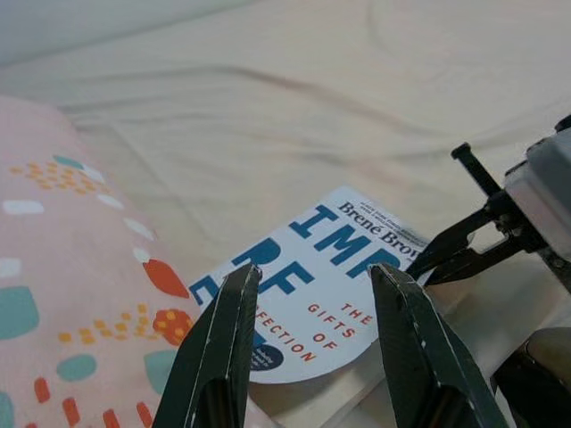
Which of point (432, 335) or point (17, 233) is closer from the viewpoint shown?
point (432, 335)

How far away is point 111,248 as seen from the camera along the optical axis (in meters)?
0.191

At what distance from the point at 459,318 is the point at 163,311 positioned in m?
0.200

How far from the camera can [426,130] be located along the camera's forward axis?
1.380 feet

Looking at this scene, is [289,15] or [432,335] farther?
[289,15]

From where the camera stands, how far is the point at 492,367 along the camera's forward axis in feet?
0.760

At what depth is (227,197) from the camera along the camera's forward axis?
0.365m

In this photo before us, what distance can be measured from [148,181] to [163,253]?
20.2 centimetres

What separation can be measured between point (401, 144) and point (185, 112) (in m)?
0.297

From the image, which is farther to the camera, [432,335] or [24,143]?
[24,143]

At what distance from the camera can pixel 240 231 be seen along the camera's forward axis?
326mm

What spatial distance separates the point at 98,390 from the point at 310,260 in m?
0.182

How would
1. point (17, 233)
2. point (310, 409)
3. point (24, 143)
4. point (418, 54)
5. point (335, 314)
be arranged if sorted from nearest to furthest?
point (17, 233) → point (310, 409) → point (335, 314) → point (24, 143) → point (418, 54)

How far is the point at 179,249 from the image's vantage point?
12.50 inches

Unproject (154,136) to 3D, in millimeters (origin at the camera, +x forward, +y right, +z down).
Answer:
(471, -173, -101)

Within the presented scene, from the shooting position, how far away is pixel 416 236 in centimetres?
28.8

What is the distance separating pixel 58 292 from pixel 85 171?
0.157 meters

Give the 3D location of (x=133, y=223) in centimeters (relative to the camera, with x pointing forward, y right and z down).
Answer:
(23.0, -9.8, 0.5)

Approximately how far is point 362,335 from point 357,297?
0.030m

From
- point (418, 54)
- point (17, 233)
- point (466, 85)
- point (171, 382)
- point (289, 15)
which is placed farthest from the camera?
point (289, 15)

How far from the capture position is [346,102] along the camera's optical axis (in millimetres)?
488

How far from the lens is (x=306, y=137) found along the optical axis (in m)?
0.433

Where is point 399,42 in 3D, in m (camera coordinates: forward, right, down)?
(0.626, 0.193, -0.299)
